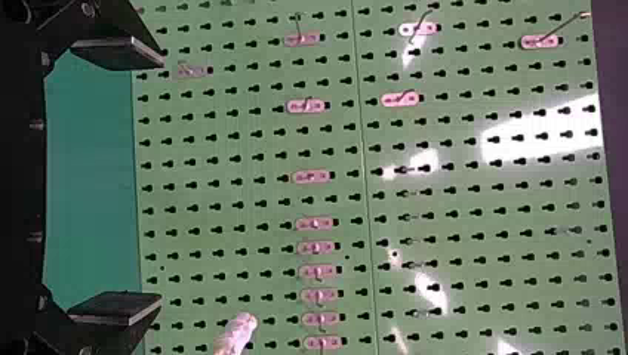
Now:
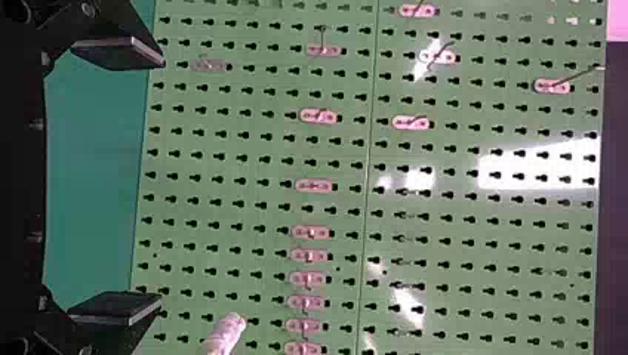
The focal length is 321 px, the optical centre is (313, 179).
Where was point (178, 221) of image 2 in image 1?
[181, 230]
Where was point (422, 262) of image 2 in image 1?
[432, 239]
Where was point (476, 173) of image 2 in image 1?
[473, 141]
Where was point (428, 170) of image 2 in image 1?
[425, 145]
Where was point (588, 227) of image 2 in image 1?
[598, 179]
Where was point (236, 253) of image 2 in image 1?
[242, 255]
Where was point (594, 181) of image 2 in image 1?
[597, 131]
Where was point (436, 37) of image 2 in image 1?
[413, 10]
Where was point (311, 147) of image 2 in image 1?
[303, 138]
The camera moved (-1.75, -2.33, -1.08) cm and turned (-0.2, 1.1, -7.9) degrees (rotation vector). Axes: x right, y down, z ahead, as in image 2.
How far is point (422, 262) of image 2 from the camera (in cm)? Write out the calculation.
Match in image 1: (432, 239)
Lens distortion: small
Without the rotation = (432, 239) rotated by (0.2, -1.1, 7.9) degrees = (416, 253)
Disparity in y = 253 - 262 = -9 px, too small to triangulate
Depth by eye ≈ 69.0 cm
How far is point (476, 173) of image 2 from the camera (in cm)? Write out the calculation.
Match in image 1: (473, 141)
Lens distortion: small
Without the rotation = (473, 141) rotated by (0.2, -1.1, 7.9) degrees = (469, 162)
Disparity in y = 162 - 173 = -11 px
Pixels from centre = 162 - 179 = -17 px
Depth = (focal length × move down - pixels from centre × move ahead) / disparity = (321 × (-2.33) - (-17) × (-1.08)) / (-11) = (-747.93 - 18.36) / (-11) = -766.29 / (-11) = 69.7 cm
